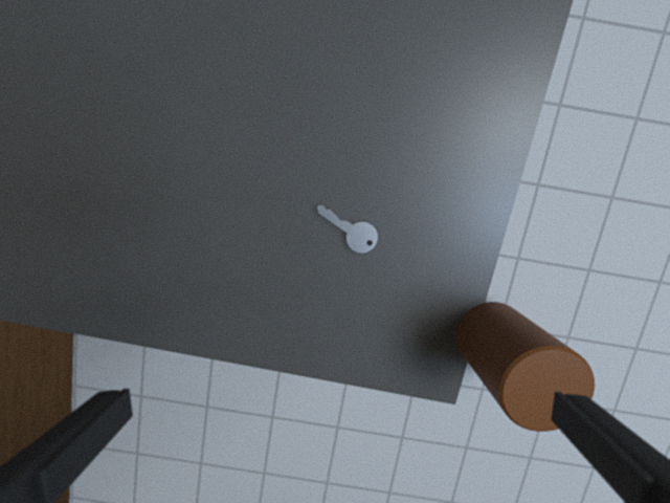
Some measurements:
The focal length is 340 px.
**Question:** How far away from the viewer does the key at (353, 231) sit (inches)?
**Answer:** 8.9

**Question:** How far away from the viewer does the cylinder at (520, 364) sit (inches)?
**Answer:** 6.7

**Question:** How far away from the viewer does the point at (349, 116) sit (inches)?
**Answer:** 8.5

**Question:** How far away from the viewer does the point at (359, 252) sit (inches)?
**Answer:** 9.0

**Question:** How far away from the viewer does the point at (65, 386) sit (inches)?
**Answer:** 51.4

